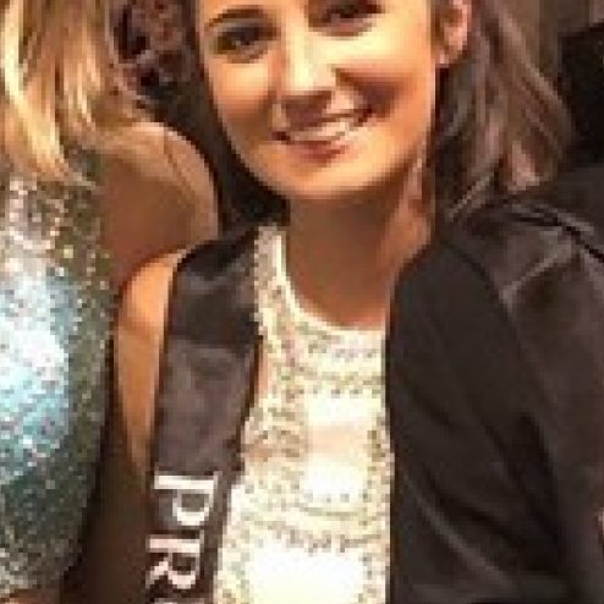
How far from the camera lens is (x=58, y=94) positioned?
6.38 feet

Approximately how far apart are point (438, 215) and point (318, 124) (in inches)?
6.1

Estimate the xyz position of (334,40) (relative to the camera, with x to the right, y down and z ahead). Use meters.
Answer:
(0.02, -0.20, 1.70)

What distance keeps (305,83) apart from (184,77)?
1.23 feet

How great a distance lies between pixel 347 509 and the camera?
174cm

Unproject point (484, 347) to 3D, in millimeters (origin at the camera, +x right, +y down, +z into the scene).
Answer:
(103, 26, 1269)

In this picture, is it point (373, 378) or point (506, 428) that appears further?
point (373, 378)

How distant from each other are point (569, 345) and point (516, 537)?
0.11 meters

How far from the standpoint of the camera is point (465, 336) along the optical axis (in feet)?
4.19

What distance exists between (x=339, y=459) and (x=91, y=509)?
0.33 meters

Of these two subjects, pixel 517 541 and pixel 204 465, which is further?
pixel 204 465

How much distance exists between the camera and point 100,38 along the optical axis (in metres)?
2.00

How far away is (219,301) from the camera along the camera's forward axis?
6.01 feet

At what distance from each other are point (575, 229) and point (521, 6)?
0.76 m

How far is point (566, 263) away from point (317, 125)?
446 mm

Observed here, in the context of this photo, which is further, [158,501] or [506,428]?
[158,501]

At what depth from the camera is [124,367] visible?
197cm

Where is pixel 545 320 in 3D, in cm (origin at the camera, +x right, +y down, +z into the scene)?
(14, 1, 127)

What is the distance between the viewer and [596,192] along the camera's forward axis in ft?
4.32

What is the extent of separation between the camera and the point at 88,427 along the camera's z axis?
1952 millimetres

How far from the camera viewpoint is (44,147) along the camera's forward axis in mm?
1928
